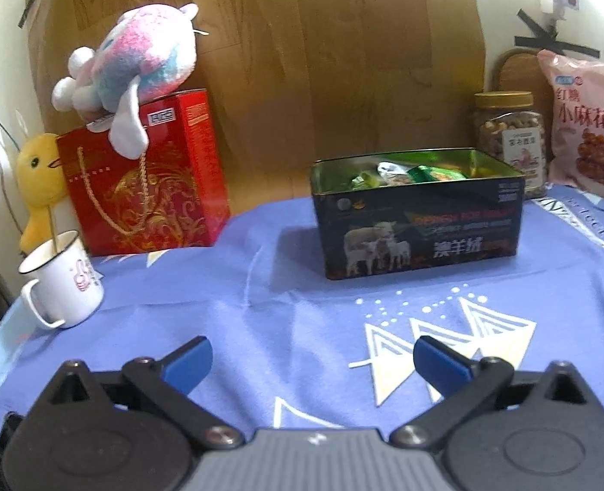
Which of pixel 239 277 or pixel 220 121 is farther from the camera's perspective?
pixel 220 121

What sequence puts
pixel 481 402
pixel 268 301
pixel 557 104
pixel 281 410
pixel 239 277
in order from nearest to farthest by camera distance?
pixel 481 402, pixel 281 410, pixel 268 301, pixel 239 277, pixel 557 104

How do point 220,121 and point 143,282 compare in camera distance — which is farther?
point 220,121

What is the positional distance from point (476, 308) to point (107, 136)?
1.413 ft

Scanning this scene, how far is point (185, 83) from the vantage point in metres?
0.41

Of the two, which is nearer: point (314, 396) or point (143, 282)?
point (314, 396)

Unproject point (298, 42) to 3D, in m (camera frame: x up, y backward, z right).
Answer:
(0.280, -0.378, -0.008)

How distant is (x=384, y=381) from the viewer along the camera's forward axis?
0.19 meters

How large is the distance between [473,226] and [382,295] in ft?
0.35

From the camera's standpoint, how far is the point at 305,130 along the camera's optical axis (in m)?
0.45

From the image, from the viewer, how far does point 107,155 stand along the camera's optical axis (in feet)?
1.10

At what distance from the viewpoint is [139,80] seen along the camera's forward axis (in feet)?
0.92

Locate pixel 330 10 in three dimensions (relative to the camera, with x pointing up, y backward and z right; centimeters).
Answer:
(32.1, -35.0, 3.4)

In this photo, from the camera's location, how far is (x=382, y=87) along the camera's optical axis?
0.41m

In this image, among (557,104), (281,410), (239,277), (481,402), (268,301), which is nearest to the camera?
(481,402)

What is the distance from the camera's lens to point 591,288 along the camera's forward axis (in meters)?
0.20

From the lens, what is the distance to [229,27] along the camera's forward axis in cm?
36.7

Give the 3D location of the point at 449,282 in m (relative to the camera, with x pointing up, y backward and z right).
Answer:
(-0.031, -0.256, 0.127)

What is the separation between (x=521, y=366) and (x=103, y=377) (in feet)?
0.76

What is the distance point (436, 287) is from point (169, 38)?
1.239 feet

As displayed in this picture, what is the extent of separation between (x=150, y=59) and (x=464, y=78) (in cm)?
41.8

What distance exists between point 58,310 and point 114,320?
0.07 m

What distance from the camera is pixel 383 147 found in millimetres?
460
